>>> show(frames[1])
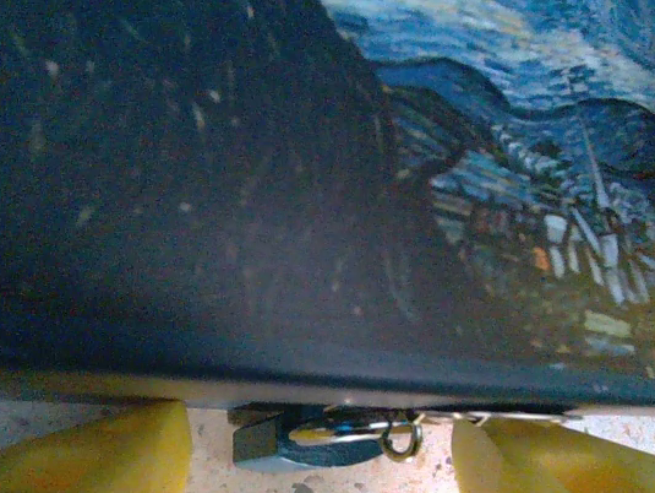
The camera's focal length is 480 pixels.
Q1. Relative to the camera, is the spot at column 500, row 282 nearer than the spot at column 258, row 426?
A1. yes

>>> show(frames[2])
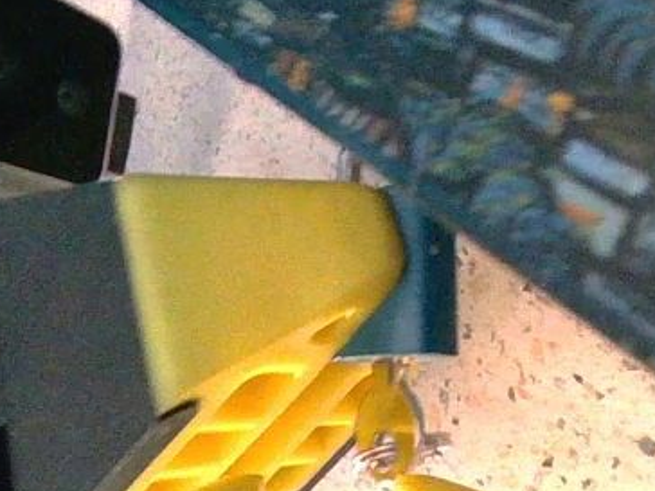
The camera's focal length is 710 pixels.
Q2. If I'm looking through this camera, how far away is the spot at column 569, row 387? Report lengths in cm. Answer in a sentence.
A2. It's 13.6 centimeters away.

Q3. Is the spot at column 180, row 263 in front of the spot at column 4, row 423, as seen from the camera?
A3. yes

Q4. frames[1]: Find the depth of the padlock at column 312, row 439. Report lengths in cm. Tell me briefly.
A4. 7.9 centimeters, roughly.

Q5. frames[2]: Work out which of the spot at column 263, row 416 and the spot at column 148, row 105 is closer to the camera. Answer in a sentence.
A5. Pretty sure it's the spot at column 263, row 416.

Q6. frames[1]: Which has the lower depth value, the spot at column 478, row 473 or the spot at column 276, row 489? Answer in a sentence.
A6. The spot at column 478, row 473 is closer to the camera.

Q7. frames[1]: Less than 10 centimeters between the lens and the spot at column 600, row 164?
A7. yes

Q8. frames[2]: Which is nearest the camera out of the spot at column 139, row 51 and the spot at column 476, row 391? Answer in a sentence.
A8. I'd say the spot at column 476, row 391.

